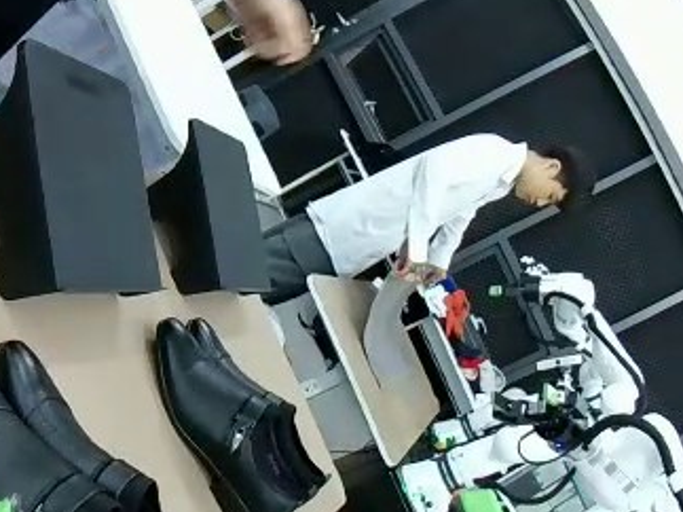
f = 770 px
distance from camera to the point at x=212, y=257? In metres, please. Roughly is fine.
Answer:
Seen from the camera, the point at x=212, y=257 lies at a depth of 1.04 metres.
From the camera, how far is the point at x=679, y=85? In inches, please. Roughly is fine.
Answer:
The depth of the point at x=679, y=85 is 172 inches.
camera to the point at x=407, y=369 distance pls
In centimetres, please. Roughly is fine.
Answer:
The distance from the camera to the point at x=407, y=369 is 290 centimetres.
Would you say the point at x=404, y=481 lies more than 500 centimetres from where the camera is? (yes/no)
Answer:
No.
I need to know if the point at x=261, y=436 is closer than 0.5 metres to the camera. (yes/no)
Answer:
No.
